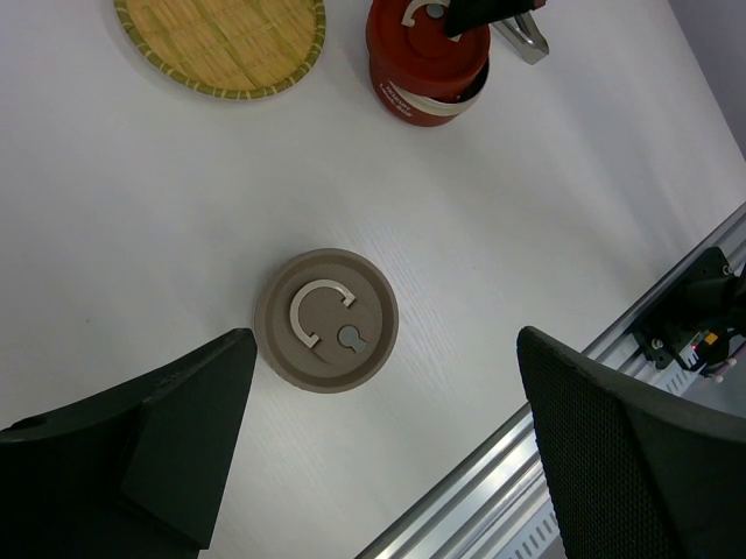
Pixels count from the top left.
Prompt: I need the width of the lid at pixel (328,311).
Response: I'd put it at 11.1 cm.

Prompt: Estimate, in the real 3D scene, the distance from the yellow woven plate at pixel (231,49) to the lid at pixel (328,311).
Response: Around 25.4 cm.

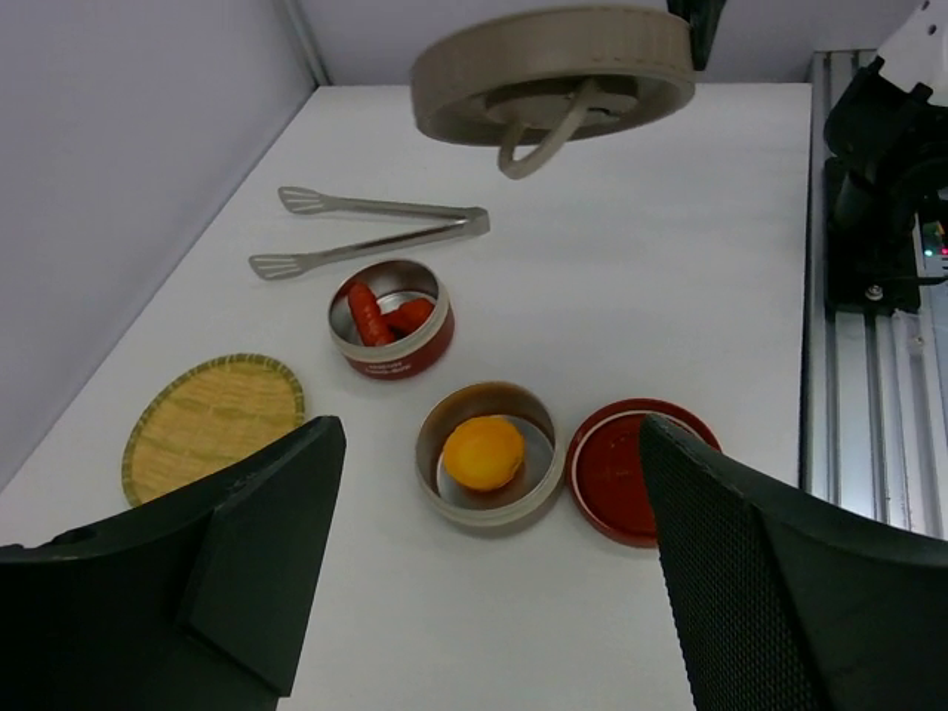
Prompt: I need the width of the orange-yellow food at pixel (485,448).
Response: I'd put it at 6.1 cm.

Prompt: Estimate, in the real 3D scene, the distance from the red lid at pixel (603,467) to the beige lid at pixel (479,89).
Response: Around 32.3 cm.

